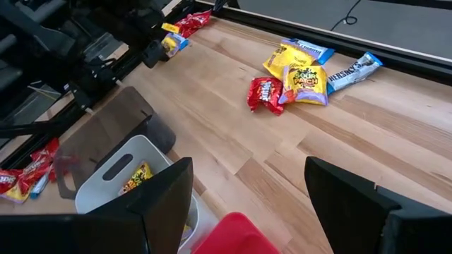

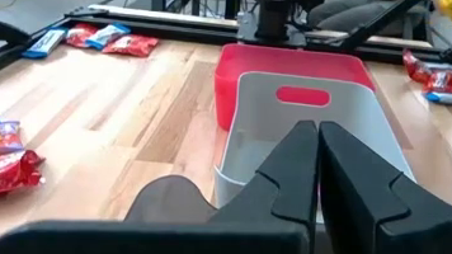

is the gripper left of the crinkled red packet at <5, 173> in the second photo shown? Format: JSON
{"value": false}
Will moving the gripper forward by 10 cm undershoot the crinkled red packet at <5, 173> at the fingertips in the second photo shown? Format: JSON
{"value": true}
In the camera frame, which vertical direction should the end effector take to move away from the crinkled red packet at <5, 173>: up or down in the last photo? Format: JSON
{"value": "up"}
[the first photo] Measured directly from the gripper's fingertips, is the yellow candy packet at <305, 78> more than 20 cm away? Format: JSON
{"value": true}
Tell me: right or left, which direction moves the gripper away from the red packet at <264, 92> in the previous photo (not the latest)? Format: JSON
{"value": "left"}
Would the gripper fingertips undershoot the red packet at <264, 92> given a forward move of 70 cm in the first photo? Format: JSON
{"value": false}
